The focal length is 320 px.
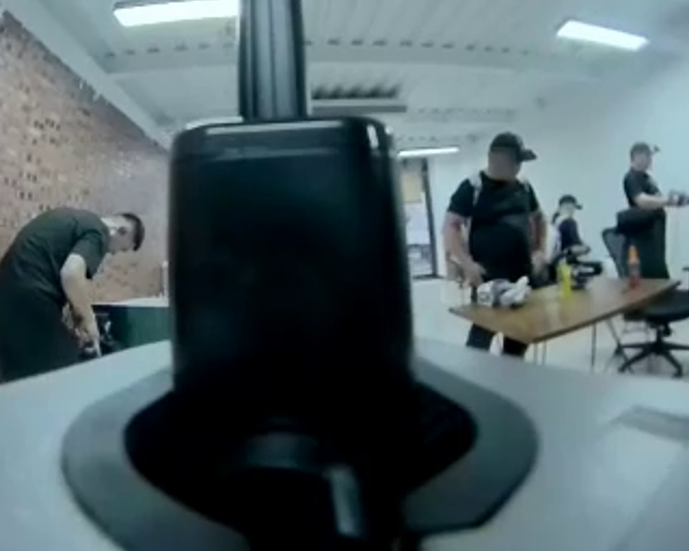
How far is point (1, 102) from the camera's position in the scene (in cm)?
91.5

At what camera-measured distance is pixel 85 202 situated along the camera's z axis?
73.94 inches

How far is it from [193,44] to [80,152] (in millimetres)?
1278

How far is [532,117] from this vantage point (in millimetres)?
4033

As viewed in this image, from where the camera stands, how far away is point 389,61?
2399 mm

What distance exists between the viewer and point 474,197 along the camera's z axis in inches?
65.83

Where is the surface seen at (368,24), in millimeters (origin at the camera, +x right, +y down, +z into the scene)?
(274, -1912, 2072)

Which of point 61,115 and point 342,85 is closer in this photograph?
point 61,115

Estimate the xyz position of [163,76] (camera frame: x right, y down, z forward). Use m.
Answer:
(-1.680, -1.805, 2.332)

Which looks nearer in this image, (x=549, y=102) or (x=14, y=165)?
(x=14, y=165)

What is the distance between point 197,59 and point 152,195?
1750mm

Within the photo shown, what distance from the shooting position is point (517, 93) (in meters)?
3.719

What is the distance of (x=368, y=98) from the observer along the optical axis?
3.370 meters

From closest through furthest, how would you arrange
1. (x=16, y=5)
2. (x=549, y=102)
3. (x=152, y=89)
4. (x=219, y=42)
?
(x=16, y=5) < (x=219, y=42) < (x=152, y=89) < (x=549, y=102)

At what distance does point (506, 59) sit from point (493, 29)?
0.455 m

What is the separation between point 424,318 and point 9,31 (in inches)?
165.25

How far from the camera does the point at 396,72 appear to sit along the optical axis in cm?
291.1

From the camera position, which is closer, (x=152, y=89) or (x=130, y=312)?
(x=130, y=312)

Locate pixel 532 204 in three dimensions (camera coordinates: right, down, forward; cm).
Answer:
(105.0, -33.8, 173.1)

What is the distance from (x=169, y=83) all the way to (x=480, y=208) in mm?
2937

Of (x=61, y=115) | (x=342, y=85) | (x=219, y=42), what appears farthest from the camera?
(x=342, y=85)

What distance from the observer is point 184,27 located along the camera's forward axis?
1724 mm

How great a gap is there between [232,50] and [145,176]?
5.629 feet
